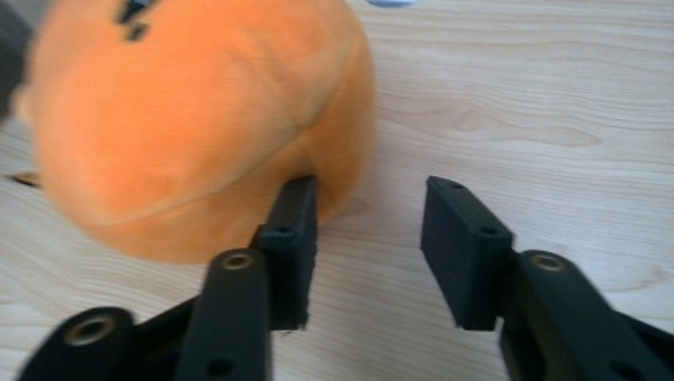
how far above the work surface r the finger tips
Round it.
2 in.
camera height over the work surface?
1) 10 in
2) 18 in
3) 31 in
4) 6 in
4) 6 in
